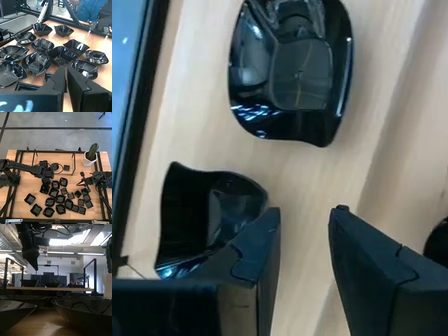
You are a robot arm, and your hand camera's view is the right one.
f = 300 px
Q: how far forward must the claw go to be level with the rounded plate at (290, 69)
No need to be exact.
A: Roughly 0.09 m ahead of the tips.
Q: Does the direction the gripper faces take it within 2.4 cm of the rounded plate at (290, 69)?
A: no
